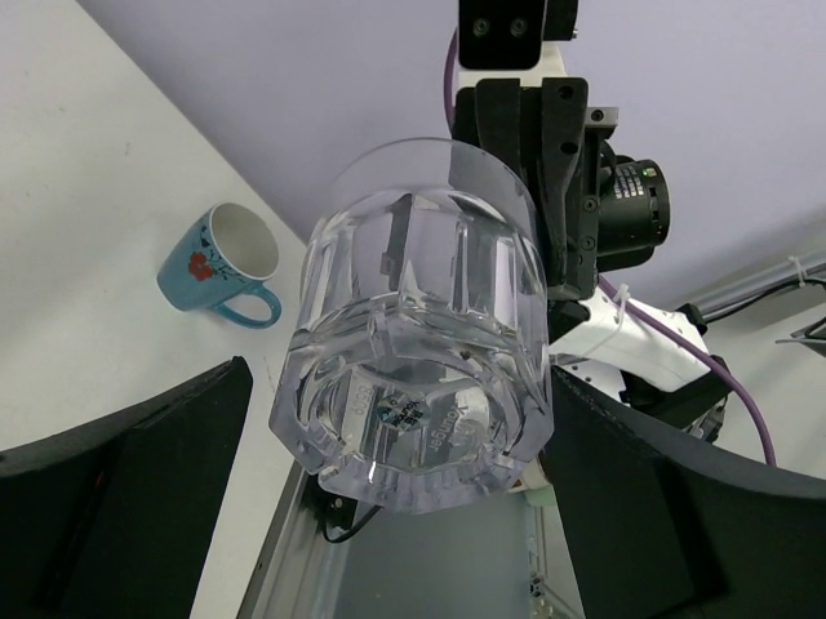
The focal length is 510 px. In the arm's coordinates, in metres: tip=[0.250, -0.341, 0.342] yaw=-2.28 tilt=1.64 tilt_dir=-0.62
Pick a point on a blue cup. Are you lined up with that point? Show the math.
Blue cup: pixel (204, 265)
Going straight down, the gripper lands: left of the picture
Error right in the picture ≈ 0.011 m
Error up in the picture ≈ 0.252 m
Picture right, in the arm's axes = (cos(yaw), sin(yaw)) = (cos(-2.28), sin(-2.28)) = (-0.651, -0.759)
Picture up, in the arm's axes = (-sin(yaw), cos(yaw)) = (0.759, -0.651)
Move = error right × picture right + error up × picture up = 0.011 × (-0.651, -0.759) + 0.252 × (0.759, -0.651) = (0.184, -0.172) m
Target = tip + move = (0.250, -0.341) + (0.184, -0.172) = (0.434, -0.513) m
Length of the move = √(0.184² + (-0.172)²) = 0.252 m
Lined up (within 0.02 m)? 0.252 ≥ 0.02, so no
